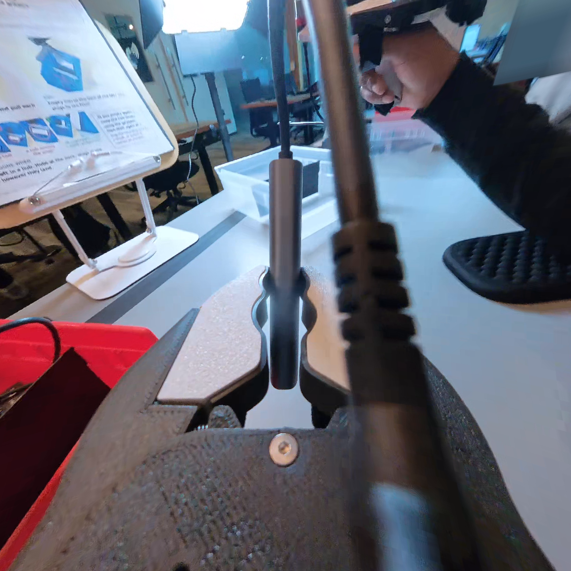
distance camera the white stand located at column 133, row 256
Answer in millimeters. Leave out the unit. 480
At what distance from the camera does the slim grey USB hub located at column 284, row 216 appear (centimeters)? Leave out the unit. 10.8
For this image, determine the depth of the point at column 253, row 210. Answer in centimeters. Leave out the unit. 54.3
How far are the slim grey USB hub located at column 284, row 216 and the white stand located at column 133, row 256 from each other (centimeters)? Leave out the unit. 48.2
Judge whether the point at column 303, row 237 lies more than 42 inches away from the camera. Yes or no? No.
